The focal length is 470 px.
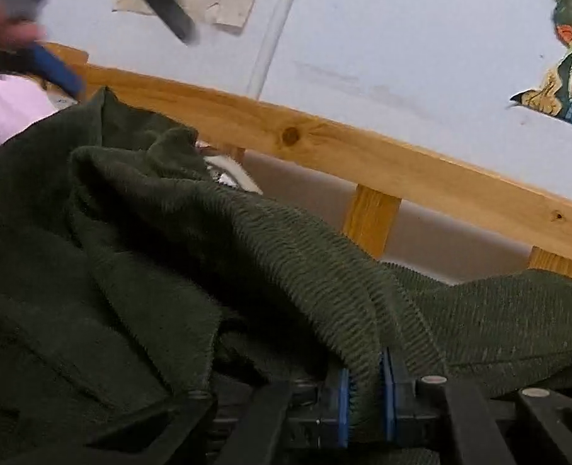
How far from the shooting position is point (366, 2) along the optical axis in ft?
1.708

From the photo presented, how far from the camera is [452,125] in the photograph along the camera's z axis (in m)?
0.497

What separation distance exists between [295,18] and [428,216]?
1.013 ft

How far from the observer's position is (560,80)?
444 millimetres

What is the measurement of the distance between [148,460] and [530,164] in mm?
513

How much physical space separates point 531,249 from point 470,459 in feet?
1.416

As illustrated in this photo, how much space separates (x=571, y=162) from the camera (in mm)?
448

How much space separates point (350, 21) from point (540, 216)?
0.327 meters

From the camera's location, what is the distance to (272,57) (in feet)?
1.878

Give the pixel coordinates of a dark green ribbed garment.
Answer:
(120, 254)

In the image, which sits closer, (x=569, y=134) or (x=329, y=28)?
(x=569, y=134)

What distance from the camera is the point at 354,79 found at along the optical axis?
536 millimetres

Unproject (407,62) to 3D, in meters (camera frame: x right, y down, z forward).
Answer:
(0.139, -0.204, 0.510)

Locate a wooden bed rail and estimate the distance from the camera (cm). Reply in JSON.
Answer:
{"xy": [423, 166], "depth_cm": 44.5}

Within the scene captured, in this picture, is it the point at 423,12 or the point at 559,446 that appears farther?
the point at 423,12

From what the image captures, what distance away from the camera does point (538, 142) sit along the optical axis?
461 millimetres

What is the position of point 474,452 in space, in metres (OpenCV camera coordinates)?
(0.028, 0.034, 0.061)

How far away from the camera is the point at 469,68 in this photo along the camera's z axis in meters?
0.483
